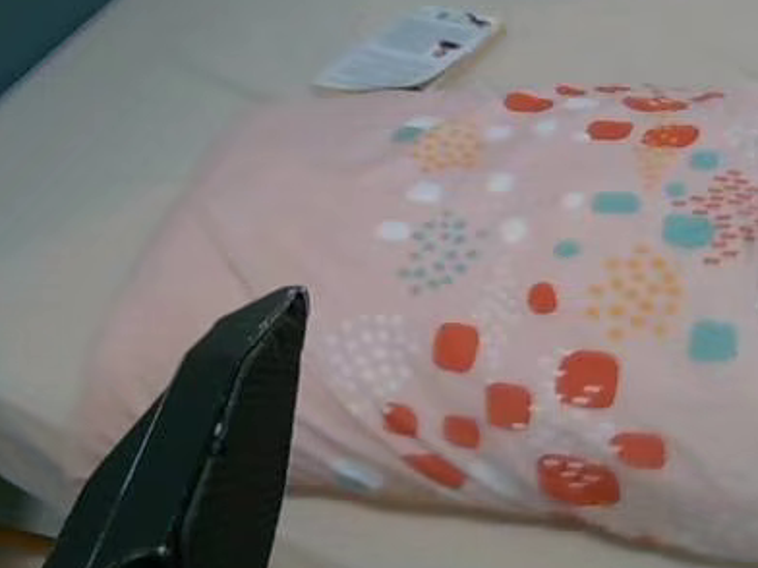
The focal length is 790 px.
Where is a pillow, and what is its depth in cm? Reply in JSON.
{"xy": [538, 271], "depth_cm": 48.3}
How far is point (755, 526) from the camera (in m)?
0.417
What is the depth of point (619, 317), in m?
0.455
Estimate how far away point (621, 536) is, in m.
0.493
